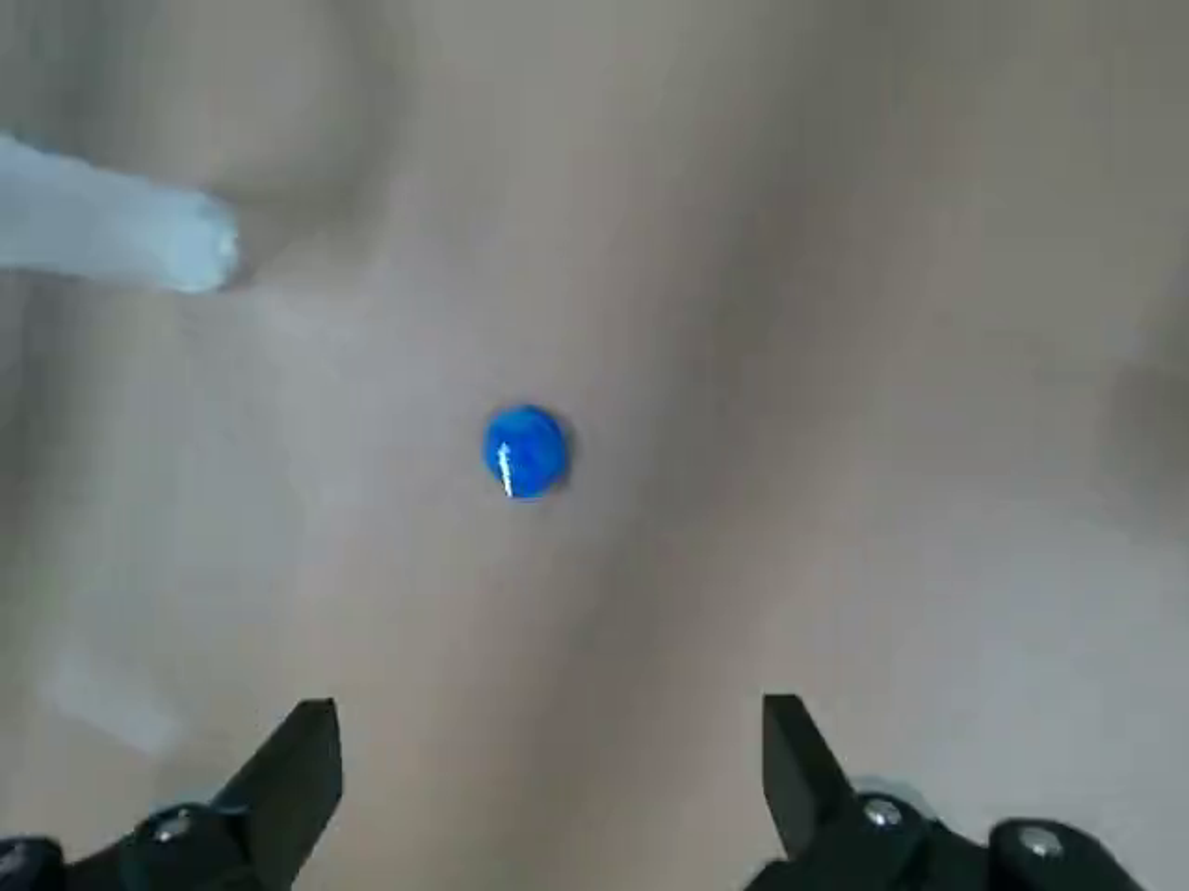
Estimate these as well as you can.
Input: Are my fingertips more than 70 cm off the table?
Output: No
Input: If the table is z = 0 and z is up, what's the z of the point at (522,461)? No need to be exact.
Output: Approximately 3 cm
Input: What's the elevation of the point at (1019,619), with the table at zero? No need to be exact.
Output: Approximately 0 cm
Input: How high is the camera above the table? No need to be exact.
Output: Approximately 51 cm
